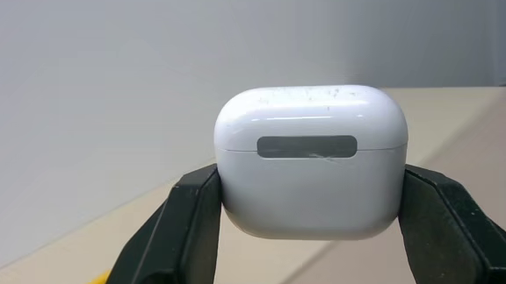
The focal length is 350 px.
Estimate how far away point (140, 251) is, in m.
0.064
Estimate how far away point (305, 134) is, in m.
0.084
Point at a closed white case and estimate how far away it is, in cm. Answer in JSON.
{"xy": [310, 160], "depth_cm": 8.5}
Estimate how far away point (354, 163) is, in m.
0.084
